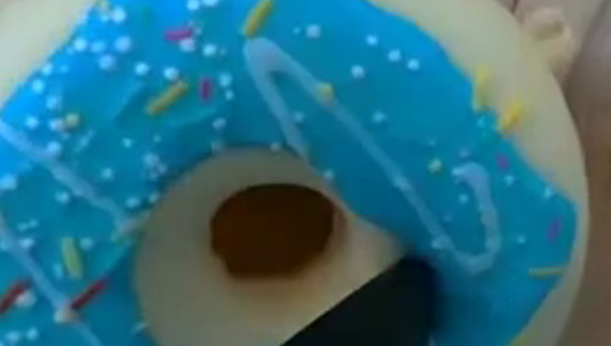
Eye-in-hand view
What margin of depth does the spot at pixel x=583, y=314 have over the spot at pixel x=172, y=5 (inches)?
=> 1.4
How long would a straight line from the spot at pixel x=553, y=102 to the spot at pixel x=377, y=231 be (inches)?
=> 1.0
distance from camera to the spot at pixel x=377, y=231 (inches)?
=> 3.5
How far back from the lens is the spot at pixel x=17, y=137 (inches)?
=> 3.4
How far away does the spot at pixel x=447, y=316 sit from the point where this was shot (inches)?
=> 3.6
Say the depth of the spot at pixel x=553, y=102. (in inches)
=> 3.4
